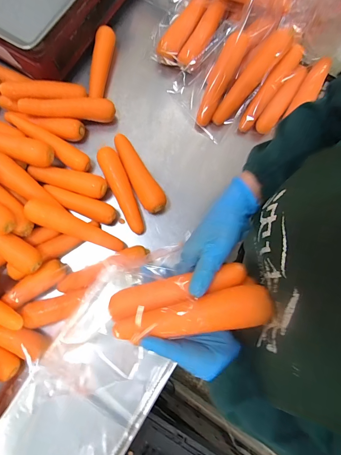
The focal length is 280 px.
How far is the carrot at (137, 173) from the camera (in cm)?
54.7
